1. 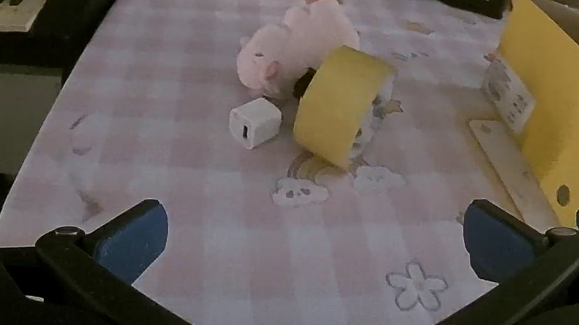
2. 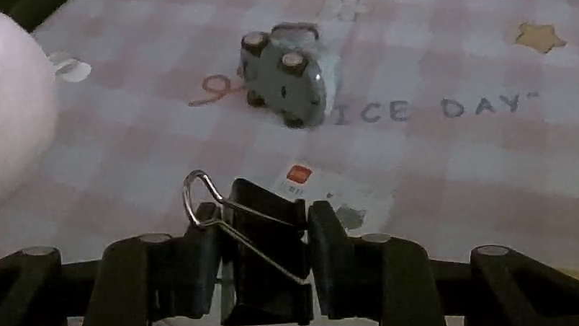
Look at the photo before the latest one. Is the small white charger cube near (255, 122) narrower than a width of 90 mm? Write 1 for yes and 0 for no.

1

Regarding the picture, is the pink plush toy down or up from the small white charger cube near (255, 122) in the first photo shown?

up

